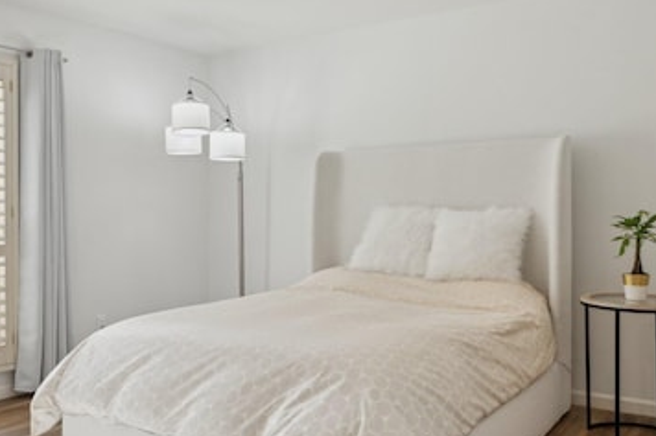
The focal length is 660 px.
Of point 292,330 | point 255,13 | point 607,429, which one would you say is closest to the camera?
point 292,330

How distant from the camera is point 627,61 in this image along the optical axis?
3665 millimetres

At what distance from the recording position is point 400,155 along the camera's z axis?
14.0 feet

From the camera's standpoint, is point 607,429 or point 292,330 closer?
point 292,330

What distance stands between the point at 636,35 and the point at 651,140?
0.58 metres

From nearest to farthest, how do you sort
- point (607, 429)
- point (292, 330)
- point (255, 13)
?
point (292, 330)
point (607, 429)
point (255, 13)

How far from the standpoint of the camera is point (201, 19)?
14.3 feet

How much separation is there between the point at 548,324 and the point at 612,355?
2.00 feet

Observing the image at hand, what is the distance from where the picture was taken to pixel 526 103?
13.0 feet

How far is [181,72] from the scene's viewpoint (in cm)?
518

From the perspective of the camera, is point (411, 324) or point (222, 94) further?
point (222, 94)

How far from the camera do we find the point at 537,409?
314 centimetres

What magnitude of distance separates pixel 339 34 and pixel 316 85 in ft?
1.32

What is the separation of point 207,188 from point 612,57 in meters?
3.14

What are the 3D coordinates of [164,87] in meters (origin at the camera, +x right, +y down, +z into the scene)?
(-1.26, -1.01, 5.02)

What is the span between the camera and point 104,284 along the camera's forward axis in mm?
4536

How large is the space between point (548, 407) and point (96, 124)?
132 inches

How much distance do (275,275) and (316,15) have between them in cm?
192

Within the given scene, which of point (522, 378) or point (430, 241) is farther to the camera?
point (430, 241)

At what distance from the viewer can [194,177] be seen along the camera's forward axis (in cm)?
528

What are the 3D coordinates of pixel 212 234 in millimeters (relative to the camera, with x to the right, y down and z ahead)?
(-953, 136, 5366)

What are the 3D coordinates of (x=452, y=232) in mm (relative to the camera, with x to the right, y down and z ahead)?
(695, 83, 3729)

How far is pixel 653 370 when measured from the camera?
11.9 feet
